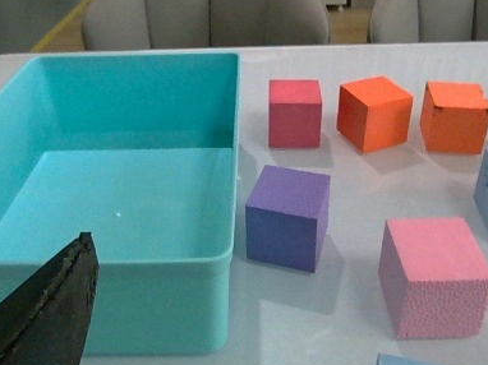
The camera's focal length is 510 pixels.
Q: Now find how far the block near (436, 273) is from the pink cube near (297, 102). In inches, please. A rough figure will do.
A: My estimate is 10 inches.
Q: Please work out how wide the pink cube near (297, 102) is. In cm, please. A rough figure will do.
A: 6 centimetres or so.
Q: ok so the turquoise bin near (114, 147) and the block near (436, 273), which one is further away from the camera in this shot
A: Looks like the turquoise bin.
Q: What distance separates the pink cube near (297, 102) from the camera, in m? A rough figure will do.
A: It's 0.56 metres away.
